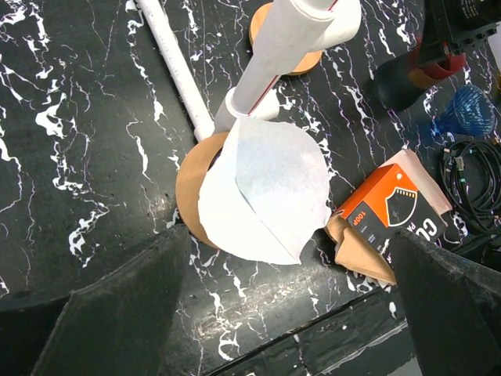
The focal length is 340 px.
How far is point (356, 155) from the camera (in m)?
0.562
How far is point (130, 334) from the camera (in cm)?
9.6
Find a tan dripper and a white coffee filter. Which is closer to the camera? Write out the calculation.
Tan dripper: pixel (190, 184), depth ≈ 31.7 cm
White coffee filter: pixel (269, 184), depth ≈ 25.0 cm
Compare the depths: 25.0 < 31.7
Answer: white coffee filter
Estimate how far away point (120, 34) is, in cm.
45.6
